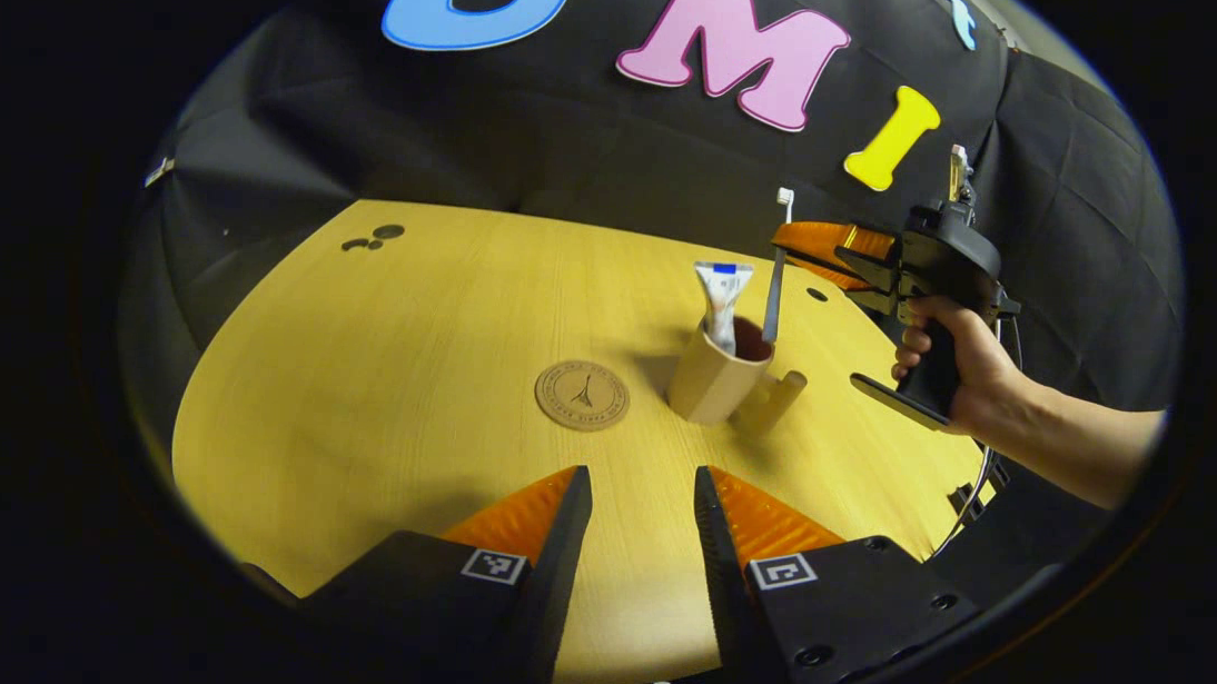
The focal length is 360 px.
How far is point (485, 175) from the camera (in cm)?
50.4
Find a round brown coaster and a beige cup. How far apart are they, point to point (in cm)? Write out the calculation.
Round brown coaster: pixel (580, 393), depth ≈ 32.3 cm
Beige cup: pixel (713, 379), depth ≈ 30.3 cm
Gap in the image plane ≈ 12.3 cm
Depth gap = 32.3 - 30.3 = 2.0 cm
Total distance = √(gap in the image plane² + depth gap²) = √(12.3² + 2.0²) = 12.5 cm
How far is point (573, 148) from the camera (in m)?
0.497
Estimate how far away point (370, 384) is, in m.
0.244
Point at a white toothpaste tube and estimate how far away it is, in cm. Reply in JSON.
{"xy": [723, 276], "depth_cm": 27.6}
